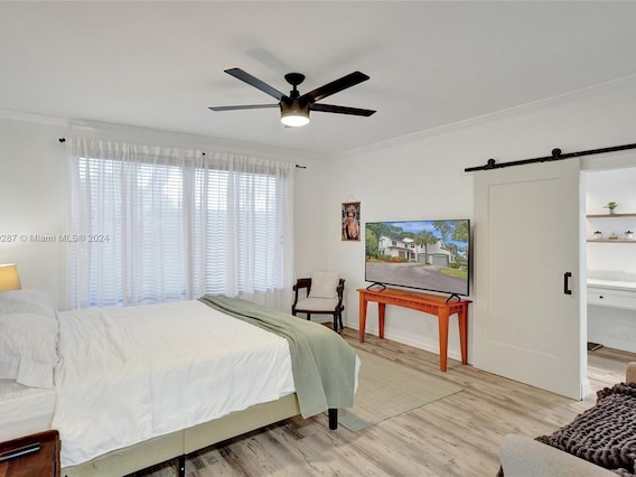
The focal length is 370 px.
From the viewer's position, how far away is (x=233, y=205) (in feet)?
16.1

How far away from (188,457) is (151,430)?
0.60 metres

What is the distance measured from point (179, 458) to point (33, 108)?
3531 mm

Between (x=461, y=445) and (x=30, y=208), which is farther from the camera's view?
(x=30, y=208)

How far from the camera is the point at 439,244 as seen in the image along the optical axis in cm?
408

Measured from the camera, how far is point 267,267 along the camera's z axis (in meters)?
5.20

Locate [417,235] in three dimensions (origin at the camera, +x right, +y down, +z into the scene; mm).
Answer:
(1180, -33, 4334)

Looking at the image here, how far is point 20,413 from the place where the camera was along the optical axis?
5.50 ft

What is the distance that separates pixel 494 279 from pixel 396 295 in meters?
1.13

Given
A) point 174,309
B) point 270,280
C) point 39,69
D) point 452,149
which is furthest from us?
point 270,280

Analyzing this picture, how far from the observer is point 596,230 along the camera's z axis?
471 cm

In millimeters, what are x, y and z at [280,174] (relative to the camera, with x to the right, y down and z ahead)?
(-543, -935, 5322)

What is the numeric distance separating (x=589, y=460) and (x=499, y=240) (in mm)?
2601

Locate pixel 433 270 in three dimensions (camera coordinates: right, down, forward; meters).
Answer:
(1.32, 0.36, 4.15)

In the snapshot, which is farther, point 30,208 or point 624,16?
point 30,208

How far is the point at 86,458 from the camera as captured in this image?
178cm

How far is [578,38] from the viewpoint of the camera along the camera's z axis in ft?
7.43

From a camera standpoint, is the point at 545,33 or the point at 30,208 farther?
the point at 30,208

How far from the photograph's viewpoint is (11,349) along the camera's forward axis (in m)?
1.77

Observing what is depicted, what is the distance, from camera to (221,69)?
2746 mm

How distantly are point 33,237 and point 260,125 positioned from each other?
2.65 meters

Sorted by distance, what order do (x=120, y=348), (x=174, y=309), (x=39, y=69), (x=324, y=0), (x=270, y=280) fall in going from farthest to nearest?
(x=270, y=280) > (x=174, y=309) > (x=39, y=69) > (x=120, y=348) > (x=324, y=0)

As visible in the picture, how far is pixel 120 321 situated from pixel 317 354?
5.51 ft
